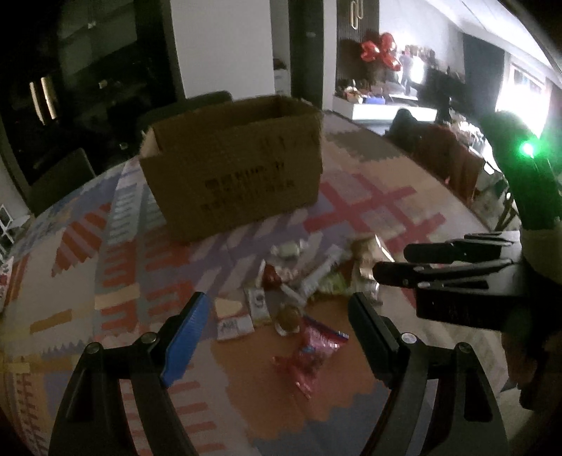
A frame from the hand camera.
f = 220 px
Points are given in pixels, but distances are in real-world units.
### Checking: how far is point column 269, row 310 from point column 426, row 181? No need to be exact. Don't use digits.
Forty-four centimetres

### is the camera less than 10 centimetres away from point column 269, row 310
No

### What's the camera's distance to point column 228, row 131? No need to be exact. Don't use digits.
Twenty-one centimetres

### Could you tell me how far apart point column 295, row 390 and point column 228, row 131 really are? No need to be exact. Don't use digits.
Twenty-eight centimetres

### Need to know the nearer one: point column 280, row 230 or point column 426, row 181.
Point column 280, row 230

